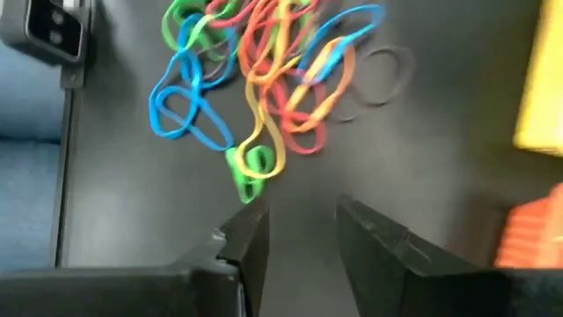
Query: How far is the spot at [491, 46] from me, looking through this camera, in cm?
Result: roughly 20.0 centimetres
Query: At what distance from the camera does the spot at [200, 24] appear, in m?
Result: roughly 0.230 metres
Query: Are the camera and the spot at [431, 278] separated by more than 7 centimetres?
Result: no
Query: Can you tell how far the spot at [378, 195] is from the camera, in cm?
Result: roughly 20.1 centimetres
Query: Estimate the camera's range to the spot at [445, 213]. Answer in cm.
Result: roughly 19.1 centimetres
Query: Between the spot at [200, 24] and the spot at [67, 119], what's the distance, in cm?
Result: roughly 15.3 centimetres
